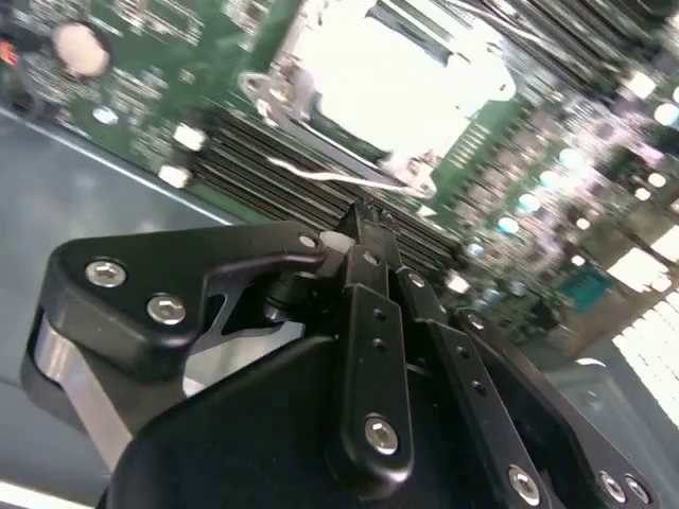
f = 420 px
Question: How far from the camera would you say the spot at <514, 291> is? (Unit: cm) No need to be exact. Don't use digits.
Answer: twenty-four centimetres

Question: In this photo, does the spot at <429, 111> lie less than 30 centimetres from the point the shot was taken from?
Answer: yes

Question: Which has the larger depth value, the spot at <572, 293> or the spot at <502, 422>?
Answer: the spot at <572, 293>

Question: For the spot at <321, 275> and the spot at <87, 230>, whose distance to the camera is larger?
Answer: the spot at <87, 230>

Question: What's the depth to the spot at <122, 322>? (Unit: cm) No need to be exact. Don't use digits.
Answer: six centimetres

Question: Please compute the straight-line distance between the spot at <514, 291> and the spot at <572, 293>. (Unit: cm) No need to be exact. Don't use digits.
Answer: three centimetres

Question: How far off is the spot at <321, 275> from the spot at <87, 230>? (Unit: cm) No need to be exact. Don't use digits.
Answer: seventeen centimetres

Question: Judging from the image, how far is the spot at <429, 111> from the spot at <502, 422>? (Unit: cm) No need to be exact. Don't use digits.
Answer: fourteen centimetres

